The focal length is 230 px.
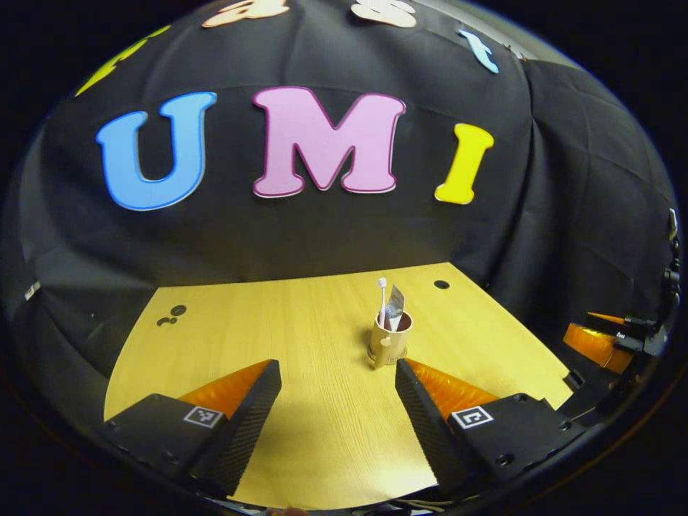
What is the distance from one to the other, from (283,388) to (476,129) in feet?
2.940

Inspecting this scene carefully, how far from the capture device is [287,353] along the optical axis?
0.451 m

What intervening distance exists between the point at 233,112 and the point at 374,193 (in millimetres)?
423

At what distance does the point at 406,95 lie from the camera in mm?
421

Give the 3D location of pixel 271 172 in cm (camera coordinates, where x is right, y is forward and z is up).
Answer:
(-16.5, 47.8, 22.5)

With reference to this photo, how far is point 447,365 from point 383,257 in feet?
1.418

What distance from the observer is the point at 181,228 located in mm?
493

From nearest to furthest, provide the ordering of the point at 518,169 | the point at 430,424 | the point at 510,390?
the point at 430,424 → the point at 510,390 → the point at 518,169

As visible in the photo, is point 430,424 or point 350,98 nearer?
point 430,424

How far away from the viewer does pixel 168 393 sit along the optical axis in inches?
10.90

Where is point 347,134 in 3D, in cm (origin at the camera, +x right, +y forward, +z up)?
(0.9, 46.3, 32.6)

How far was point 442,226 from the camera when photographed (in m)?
0.706

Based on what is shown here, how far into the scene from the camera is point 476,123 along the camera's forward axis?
19.21 inches

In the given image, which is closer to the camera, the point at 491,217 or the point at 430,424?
the point at 430,424

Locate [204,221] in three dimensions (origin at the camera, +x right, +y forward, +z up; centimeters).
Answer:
(-35.7, 50.5, 10.8)

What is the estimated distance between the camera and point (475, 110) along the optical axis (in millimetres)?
461

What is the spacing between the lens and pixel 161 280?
0.566 m

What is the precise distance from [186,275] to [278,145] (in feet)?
1.672

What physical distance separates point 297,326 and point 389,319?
236mm

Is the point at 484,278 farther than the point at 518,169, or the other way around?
the point at 484,278

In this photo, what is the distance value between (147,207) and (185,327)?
0.367m

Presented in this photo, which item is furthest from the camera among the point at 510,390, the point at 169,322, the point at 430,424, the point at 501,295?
the point at 501,295

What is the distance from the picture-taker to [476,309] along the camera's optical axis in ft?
2.031
